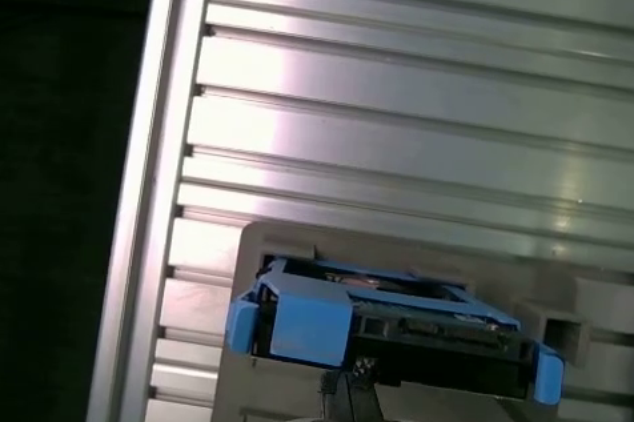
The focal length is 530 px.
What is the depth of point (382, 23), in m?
0.343
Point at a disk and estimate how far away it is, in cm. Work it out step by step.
Pixel: (396, 326)
Endpoints: (230, 302), (560, 356)
Size in the image = sqrt((560 - 230)^2 + (356 - 302)^2) = 334 px
Actual size: about 11.6 cm
Depth = focal length * actual size / size in the image = 530 * 11.6 / 334 = 18.4 cm
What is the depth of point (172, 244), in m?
0.343
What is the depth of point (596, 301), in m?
0.342
